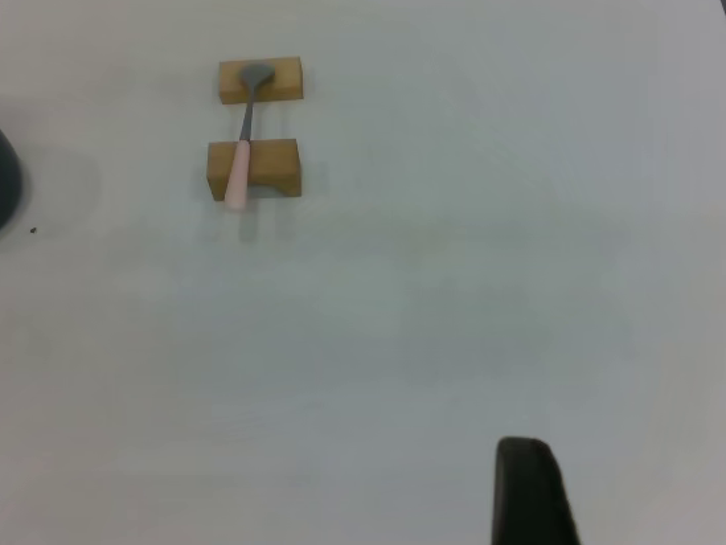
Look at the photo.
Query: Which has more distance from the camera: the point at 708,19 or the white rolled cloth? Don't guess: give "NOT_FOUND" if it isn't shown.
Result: NOT_FOUND
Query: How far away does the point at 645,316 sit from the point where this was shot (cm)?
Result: Approx. 51.2 cm
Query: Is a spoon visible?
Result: Yep
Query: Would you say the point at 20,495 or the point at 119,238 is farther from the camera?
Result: The point at 119,238
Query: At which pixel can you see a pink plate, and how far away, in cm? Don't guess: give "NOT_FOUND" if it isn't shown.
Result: NOT_FOUND
